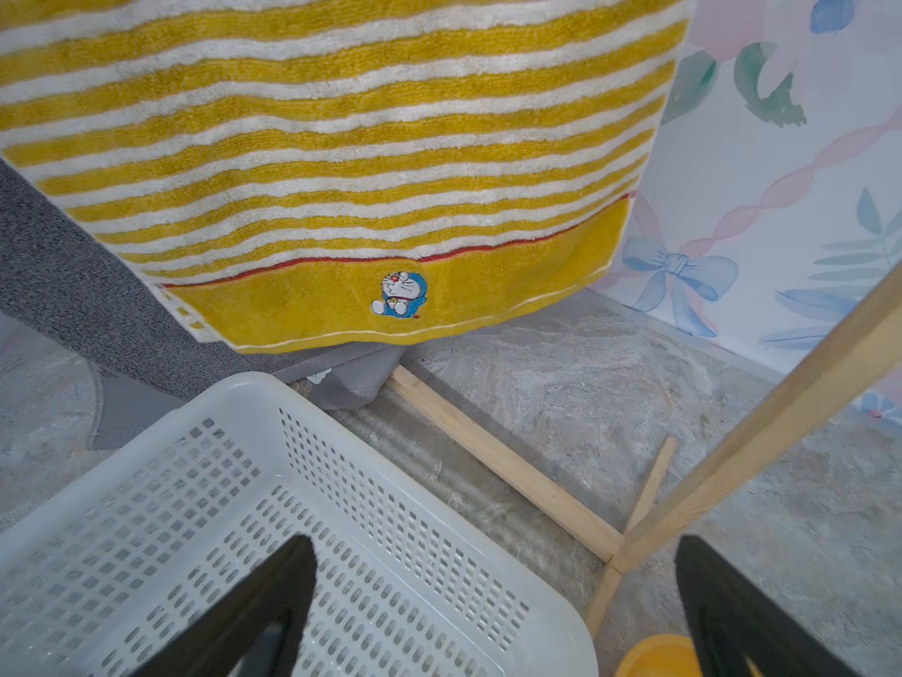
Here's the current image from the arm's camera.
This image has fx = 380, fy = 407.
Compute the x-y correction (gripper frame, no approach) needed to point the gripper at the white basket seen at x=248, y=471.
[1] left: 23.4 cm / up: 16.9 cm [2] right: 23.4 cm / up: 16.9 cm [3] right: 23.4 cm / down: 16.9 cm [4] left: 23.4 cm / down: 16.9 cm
4
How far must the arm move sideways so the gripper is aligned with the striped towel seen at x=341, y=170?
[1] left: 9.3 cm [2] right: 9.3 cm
1
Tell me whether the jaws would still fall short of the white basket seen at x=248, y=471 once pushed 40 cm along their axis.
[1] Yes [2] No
2
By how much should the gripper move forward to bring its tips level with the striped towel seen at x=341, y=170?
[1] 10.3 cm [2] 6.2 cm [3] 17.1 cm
3
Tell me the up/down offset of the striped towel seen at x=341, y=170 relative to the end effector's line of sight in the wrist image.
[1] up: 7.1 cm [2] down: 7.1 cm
1
